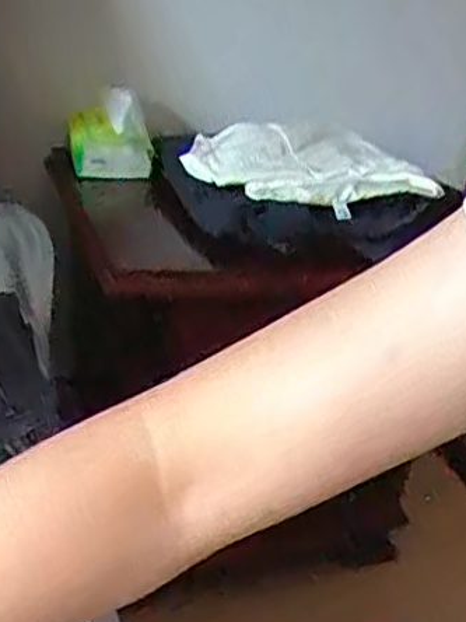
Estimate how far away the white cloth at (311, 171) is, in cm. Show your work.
Endpoints: (194, 141), (443, 197)
True size ≈ 32.1 cm
Size in pixels = sqrt((443 - 194)^2 + (197 - 141)^2) = 255 px
Focal length ≈ 790 px
Distance = focal length * true size / size in pixels = 790 * 32.1 / 255 = 99.4 cm
